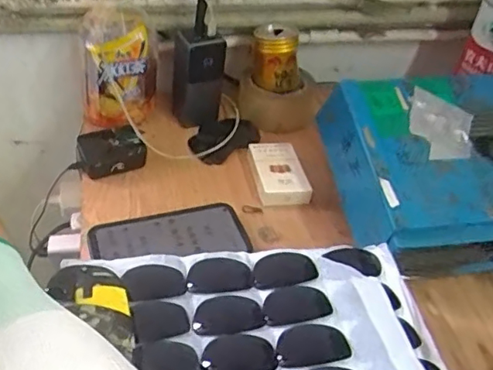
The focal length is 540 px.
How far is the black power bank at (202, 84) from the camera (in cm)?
71.3
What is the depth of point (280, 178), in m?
0.642
